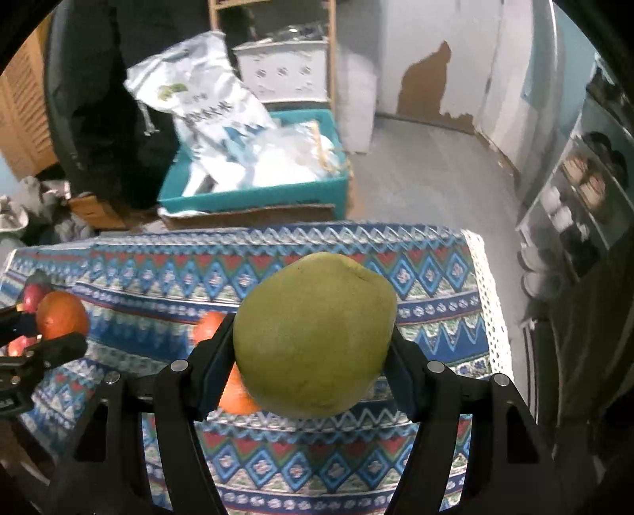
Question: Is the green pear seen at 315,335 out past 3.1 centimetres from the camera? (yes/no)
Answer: Yes

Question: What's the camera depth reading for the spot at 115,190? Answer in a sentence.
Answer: It's roughly 47.7 centimetres from the lens.

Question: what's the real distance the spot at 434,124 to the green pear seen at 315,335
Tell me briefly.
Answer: Estimated: 167.3 centimetres.

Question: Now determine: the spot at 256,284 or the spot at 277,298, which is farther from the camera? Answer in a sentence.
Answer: The more distant is the spot at 256,284.

